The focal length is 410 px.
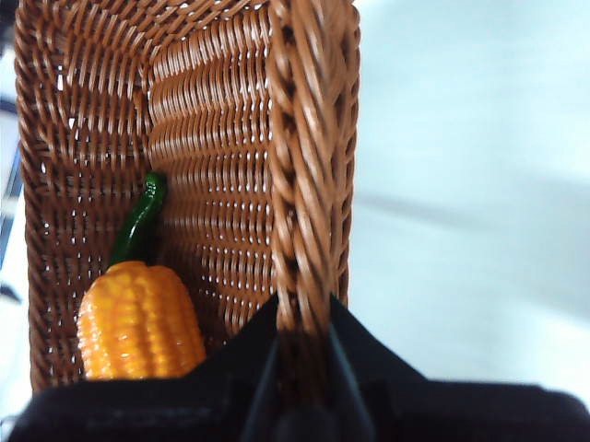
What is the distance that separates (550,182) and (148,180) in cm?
22.4

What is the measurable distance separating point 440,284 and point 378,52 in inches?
7.20

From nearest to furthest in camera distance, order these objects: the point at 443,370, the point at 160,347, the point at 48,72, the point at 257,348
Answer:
the point at 257,348 < the point at 160,347 < the point at 48,72 < the point at 443,370

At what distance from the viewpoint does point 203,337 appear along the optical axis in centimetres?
21.0

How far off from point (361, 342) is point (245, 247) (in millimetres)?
105

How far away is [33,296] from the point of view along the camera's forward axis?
0.208m

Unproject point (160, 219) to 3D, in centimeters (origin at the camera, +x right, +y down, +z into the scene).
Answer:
(-8.0, 0.0, 23.6)

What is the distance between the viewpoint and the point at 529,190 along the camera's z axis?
0.783 ft

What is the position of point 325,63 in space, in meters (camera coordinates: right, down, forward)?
(0.006, -0.038, 0.101)

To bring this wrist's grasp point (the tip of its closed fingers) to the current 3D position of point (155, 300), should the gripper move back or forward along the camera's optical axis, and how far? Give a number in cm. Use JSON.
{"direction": "forward", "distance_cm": 5.5}

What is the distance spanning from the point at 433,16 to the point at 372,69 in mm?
54

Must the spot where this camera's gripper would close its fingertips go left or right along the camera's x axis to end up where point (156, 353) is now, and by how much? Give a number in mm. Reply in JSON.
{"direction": "left", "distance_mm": 62}

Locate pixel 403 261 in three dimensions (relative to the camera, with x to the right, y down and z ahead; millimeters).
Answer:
(68, 29, 282)

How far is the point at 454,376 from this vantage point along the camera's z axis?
249mm

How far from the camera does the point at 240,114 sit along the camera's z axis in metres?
0.195

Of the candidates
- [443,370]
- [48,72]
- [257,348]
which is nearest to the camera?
[257,348]

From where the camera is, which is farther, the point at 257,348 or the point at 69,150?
the point at 69,150

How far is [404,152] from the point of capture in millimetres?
294

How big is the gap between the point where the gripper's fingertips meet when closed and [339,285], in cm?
1.3

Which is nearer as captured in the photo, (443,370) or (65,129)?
(65,129)

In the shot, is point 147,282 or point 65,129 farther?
point 65,129

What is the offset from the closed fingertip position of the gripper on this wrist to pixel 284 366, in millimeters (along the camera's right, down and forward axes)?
(-4, 11, -29)

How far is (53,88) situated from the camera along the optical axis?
219mm

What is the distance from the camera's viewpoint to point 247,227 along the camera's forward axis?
192 millimetres

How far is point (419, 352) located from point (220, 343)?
0.133 m

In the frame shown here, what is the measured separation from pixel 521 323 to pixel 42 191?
0.874 ft

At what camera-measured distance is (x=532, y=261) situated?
0.233 meters
